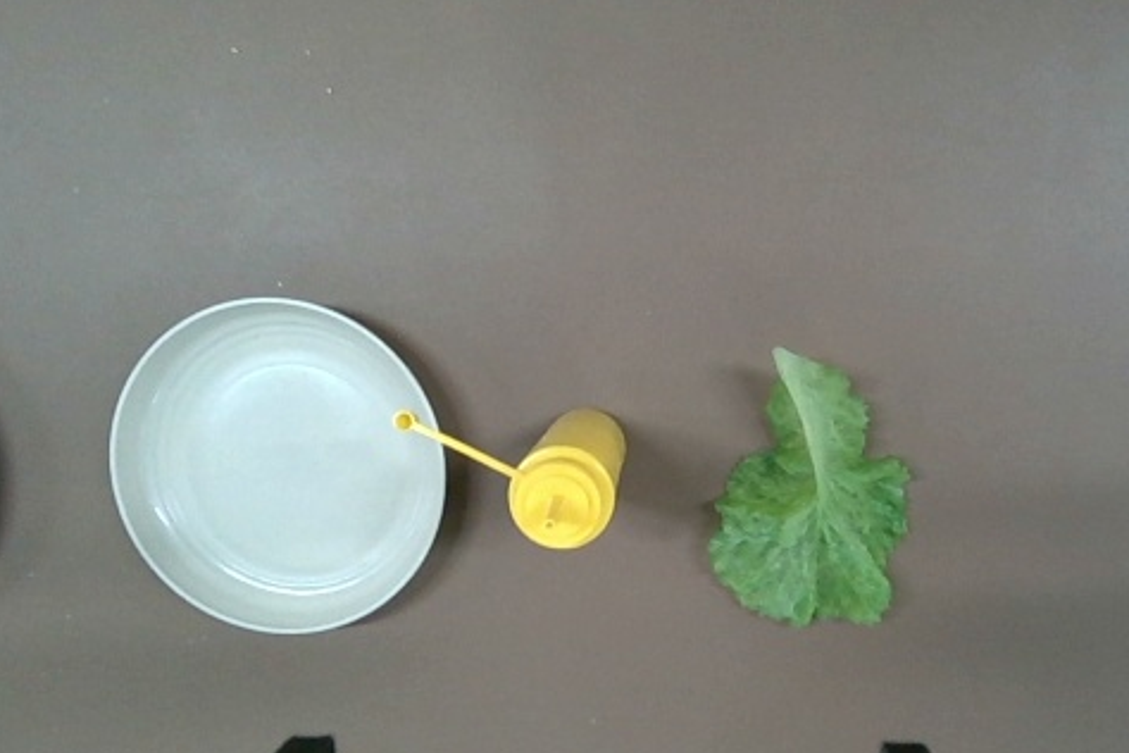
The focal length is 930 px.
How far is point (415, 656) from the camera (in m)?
0.572
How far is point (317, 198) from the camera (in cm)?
53.6
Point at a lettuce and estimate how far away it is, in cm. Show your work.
Location: (815, 508)
Edges: (778, 621), (862, 397)
Apparent size = sqrt((862 - 778)**2 + (621 - 397)**2) = 239 px
Physical size ~ 14.1 cm
Depth = focal length * physical size / apparent size = 930 * 14.1 / 239 = 54.9 cm
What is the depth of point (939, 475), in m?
0.548
